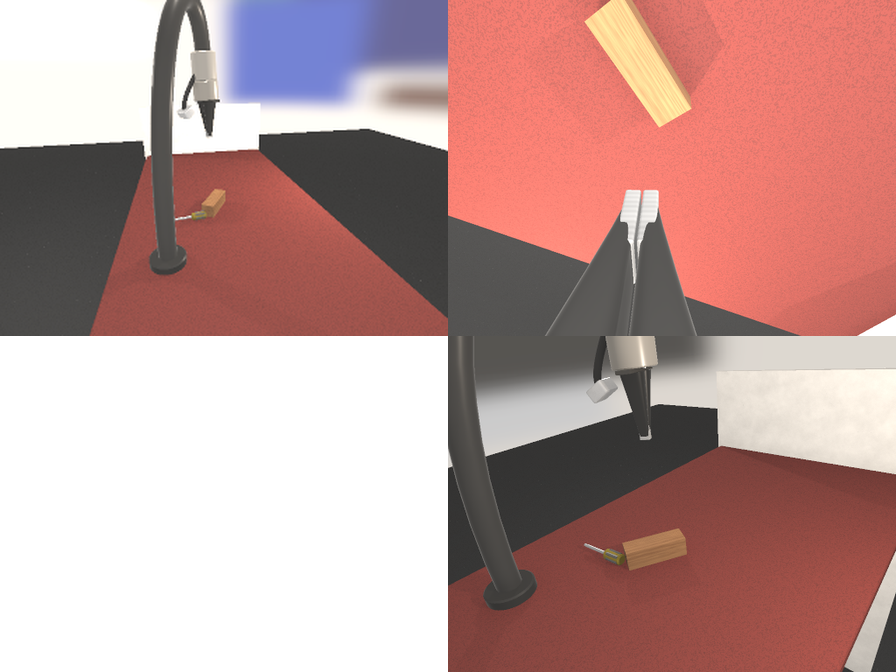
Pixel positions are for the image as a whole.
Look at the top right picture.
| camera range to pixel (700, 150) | 35.8 cm. |
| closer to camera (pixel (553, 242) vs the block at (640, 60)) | The block at (640, 60). |
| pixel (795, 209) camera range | 40.7 cm. |
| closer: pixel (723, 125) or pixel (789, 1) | Pixel (789, 1). |
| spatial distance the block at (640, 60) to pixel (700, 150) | 14.5 cm. |
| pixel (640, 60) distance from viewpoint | 26.1 cm. |
